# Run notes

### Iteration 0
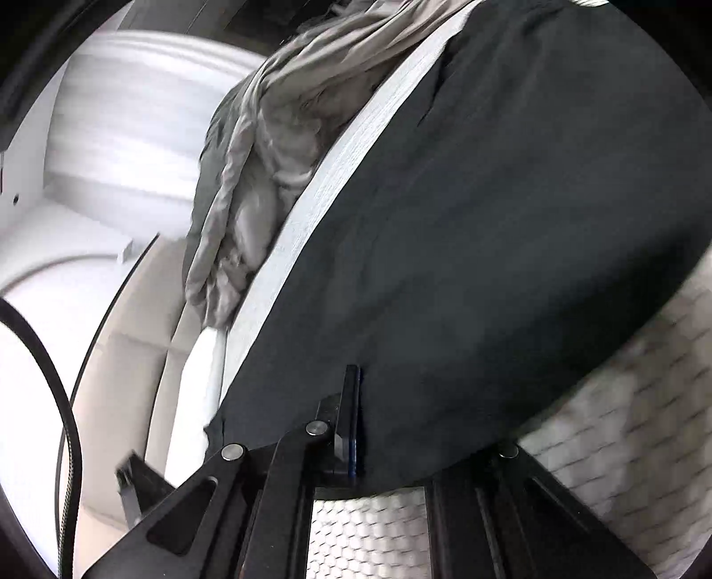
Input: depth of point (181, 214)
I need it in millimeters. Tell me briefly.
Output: The camera sees point (181, 214) at a depth of 1499 mm.

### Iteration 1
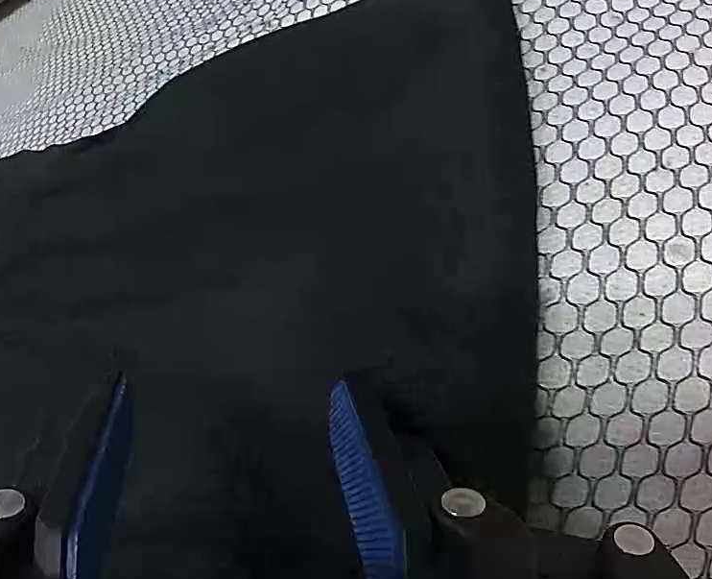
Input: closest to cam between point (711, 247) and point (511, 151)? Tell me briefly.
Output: Between point (711, 247) and point (511, 151), the one closer to the camera is point (711, 247).

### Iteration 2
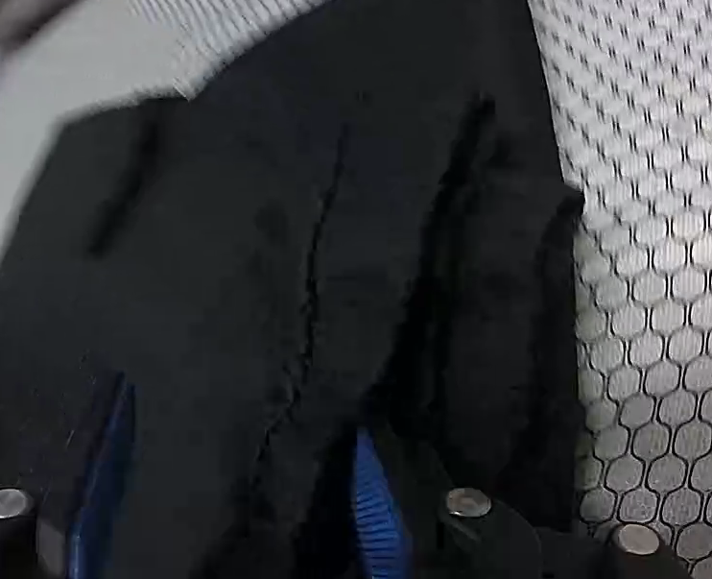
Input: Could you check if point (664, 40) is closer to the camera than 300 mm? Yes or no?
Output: Yes
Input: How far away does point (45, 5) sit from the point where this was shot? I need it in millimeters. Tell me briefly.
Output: From where the picture was taken, point (45, 5) is about 623 mm away.
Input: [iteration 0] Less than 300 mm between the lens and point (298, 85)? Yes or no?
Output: No
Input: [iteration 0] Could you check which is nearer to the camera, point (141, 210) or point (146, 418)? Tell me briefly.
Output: Measured from the camera, the closer of point (141, 210) and point (146, 418) is point (146, 418).
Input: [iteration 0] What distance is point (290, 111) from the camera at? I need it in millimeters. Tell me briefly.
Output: In camera coordinates, point (290, 111) has a depth of 483 mm.
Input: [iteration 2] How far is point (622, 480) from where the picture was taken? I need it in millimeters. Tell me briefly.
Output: Point (622, 480) has a depth from the camera of 144 mm.
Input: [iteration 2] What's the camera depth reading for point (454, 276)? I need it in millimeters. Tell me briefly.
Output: The distance from the camera to point (454, 276) is 169 mm.
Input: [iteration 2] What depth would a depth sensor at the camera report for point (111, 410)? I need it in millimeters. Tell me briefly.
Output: The distance between the lens and point (111, 410) is 96 mm.
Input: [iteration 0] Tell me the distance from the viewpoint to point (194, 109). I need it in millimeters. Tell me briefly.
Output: In camera coordinates, point (194, 109) has a depth of 1051 mm.
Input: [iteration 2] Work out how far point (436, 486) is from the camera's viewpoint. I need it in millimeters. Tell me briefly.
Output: Point (436, 486) has a depth from the camera of 91 mm.
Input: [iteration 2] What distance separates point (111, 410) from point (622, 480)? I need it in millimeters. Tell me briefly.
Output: The distance separating point (111, 410) and point (622, 480) is roughly 130 mm.
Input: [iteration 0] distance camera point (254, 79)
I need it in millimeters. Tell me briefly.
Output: The depth of point (254, 79) is 382 mm.
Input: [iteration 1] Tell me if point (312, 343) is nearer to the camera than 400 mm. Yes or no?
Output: Yes
